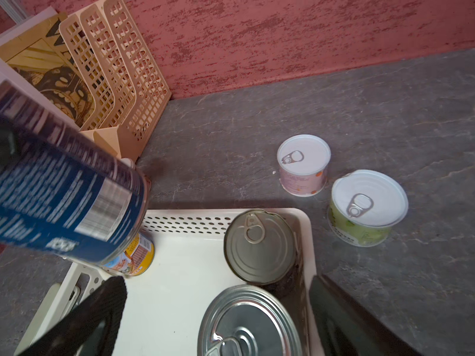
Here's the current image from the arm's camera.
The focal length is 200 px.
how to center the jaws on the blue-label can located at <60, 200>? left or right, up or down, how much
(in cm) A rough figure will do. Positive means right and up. [-9, +2]
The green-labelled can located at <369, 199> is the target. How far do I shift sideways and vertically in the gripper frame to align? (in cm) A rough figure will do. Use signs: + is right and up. [+19, -5]
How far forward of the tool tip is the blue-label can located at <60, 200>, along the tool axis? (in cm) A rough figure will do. 4
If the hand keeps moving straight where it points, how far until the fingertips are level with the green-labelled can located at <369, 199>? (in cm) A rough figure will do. 14
